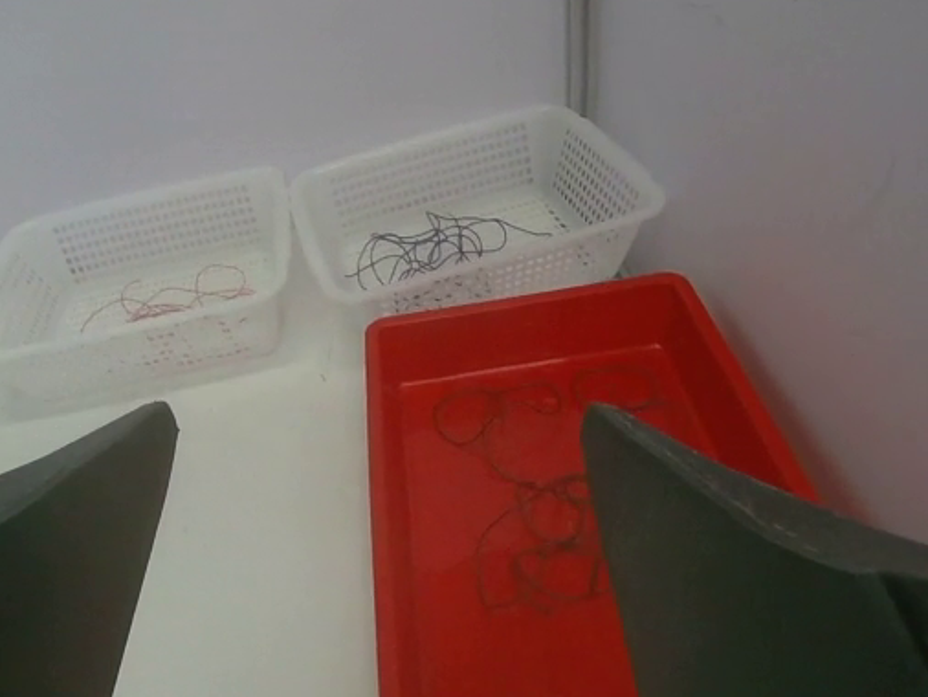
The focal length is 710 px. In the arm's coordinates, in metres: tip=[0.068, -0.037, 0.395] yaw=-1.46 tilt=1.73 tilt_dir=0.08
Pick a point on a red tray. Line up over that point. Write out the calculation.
Red tray: at (503, 668)
Spot straight below the gripper: below the picture
Offset right in the picture: about 0.014 m
Offset up in the picture: about 0.107 m
Picture right, in the arm's axes = (cos(yaw), sin(yaw)) = (cos(-1.46), sin(-1.46)) = (0.111, -0.994)
Picture up, in the arm's axes = (-sin(yaw), cos(yaw)) = (0.994, 0.111)
Move = offset right * picture right + offset up * picture up = 0.014 * (0.111, -0.994) + 0.107 * (0.994, 0.111) = (0.108, -0.002) m
New position = tip + move = (0.068, -0.037) + (0.108, -0.002) = (0.176, -0.039) m
Distance to move = sqrt(0.108^2 + (-0.002)^2) = 0.108 m
Lined up before moving (within 0.02 m)? 0.108 >= 0.02, so no
